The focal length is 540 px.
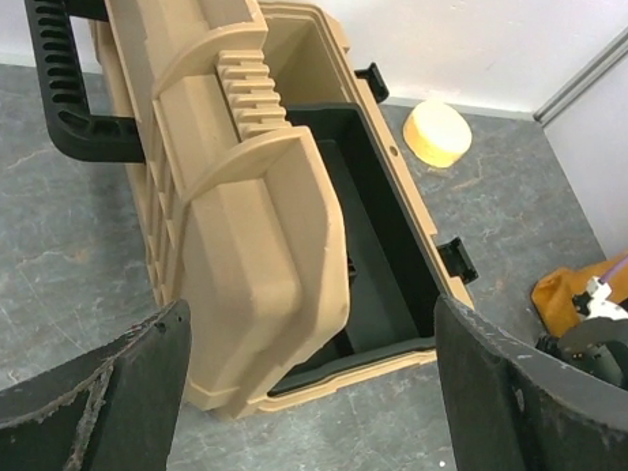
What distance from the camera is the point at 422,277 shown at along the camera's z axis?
523mm

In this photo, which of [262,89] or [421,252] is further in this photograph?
[421,252]

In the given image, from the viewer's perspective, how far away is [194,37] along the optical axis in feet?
0.766

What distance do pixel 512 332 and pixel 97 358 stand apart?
2.434 ft

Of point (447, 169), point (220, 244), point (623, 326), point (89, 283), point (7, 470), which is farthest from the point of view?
point (447, 169)

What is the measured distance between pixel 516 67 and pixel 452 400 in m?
0.938

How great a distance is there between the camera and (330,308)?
0.191 meters

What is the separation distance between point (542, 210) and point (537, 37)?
0.950 feet

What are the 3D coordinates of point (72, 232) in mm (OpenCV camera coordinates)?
(-264, -4, 584)

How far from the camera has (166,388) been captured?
0.409 feet

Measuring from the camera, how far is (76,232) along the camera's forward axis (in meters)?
0.586

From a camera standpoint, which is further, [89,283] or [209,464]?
[89,283]

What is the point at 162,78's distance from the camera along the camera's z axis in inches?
8.85

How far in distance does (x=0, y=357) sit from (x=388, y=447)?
413 mm

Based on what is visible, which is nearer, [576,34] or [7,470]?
[7,470]

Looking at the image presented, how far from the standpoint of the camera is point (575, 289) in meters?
0.766

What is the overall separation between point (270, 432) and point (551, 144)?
82.7 centimetres

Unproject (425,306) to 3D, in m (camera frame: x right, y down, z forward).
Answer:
(0.109, 0.070, 0.520)

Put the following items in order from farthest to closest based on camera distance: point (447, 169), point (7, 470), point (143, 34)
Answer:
point (447, 169), point (143, 34), point (7, 470)

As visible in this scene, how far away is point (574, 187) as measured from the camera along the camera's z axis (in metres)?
1.018

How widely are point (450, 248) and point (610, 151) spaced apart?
564mm

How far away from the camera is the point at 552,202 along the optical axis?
0.942 meters

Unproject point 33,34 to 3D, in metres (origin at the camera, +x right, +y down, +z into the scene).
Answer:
(-0.166, -0.119, 0.316)
